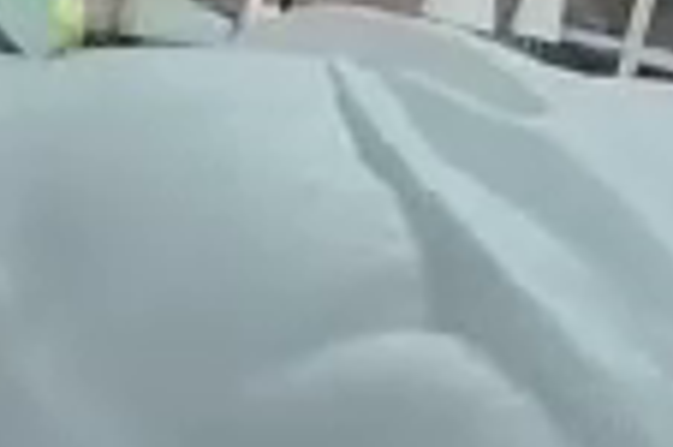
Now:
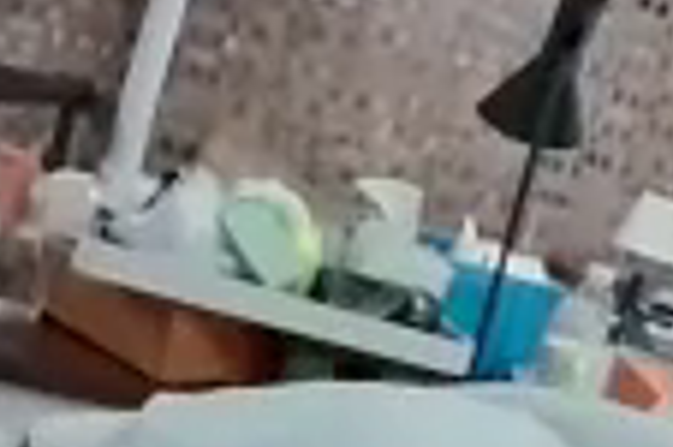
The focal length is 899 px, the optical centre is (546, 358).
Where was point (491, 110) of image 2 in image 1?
out of view
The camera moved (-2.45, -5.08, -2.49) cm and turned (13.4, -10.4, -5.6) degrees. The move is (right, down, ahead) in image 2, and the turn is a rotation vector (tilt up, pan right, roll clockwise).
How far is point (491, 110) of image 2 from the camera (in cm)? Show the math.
Same point in image 1: out of view, so can't triangulate
Depth by eye ≈ 105.2 cm
